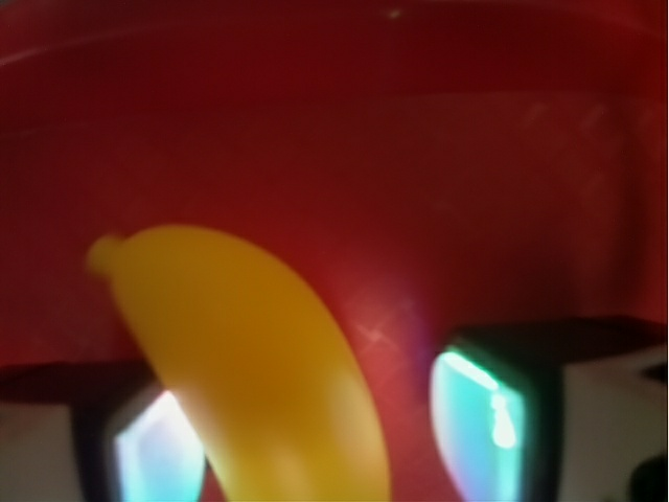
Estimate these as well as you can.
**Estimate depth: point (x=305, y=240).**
2.8 inches.

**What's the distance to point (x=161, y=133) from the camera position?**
About 2.8 inches.

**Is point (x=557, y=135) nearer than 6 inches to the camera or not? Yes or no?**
yes

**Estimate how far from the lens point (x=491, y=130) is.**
Looks like 2.7 inches.

